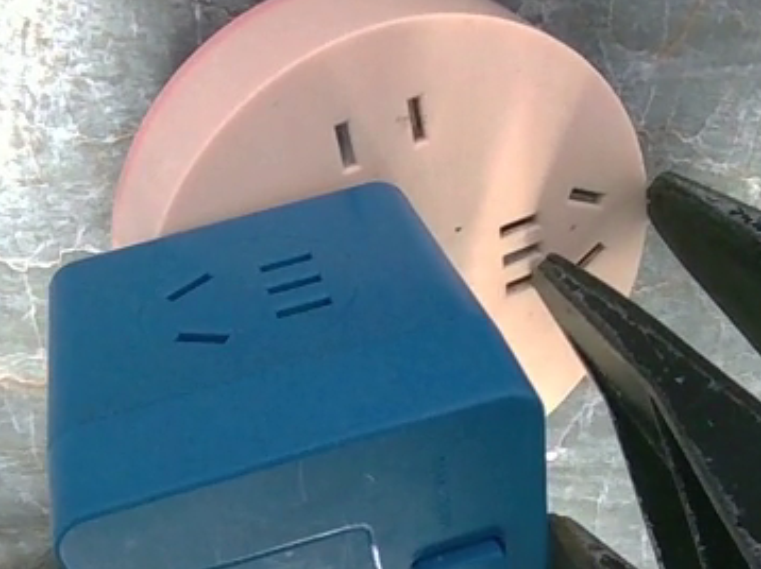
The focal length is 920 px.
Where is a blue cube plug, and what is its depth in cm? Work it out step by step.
Position in the image: (298, 421)
Opposite edges: (58, 546), (536, 397)
Size in the image = √((536 - 58)² + (546 - 397)²) = 501 px
Physical size ≈ 5.6 cm
Depth = focal length × physical size / size in the image = 920 × 5.6 / 501 = 10.3 cm
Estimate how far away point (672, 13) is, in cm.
18.1
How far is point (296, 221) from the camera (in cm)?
13.9
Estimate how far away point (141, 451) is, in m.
0.106
